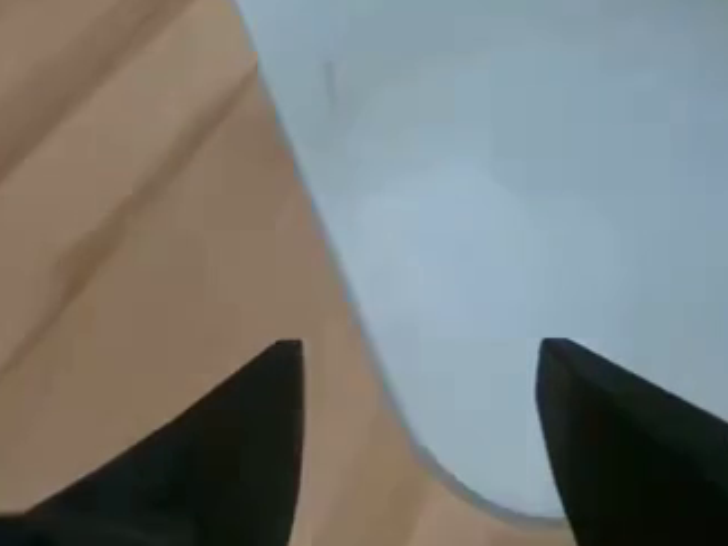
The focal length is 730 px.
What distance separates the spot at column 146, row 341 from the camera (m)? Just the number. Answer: 0.283
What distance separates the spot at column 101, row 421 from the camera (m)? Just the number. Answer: 0.265
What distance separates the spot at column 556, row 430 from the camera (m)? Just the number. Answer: 0.100
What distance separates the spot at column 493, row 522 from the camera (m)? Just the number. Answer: 0.373
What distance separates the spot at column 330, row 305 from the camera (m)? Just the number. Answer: 0.344
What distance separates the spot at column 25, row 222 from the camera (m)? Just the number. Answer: 0.265
